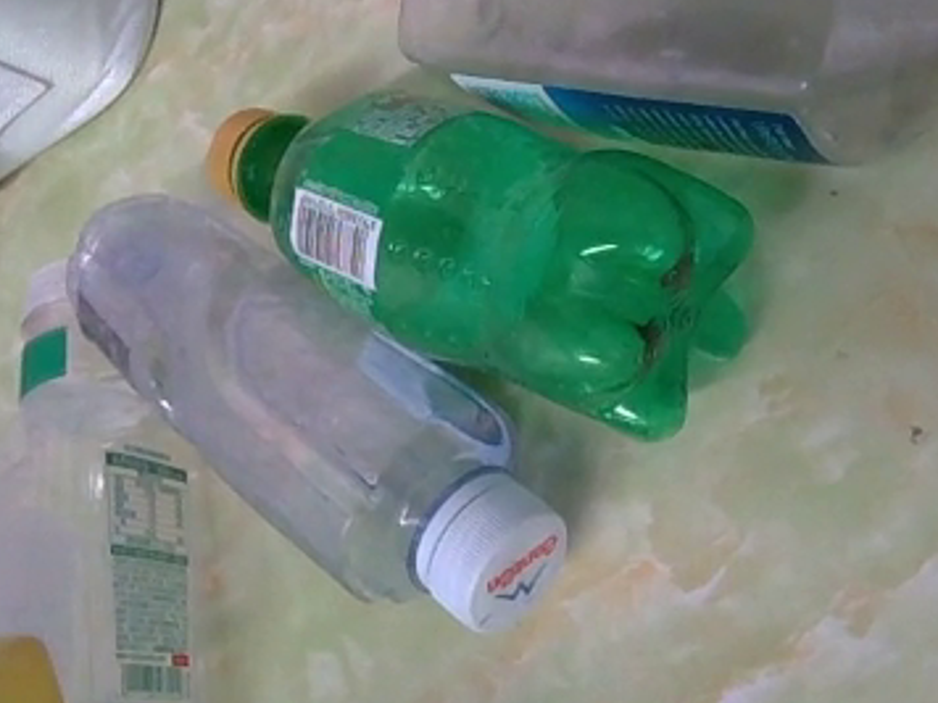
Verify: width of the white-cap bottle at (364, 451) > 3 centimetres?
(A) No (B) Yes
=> B
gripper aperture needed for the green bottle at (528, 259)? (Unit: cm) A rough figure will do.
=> 6 centimetres.
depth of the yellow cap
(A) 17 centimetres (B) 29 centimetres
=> B
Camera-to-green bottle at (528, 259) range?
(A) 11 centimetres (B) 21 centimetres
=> B
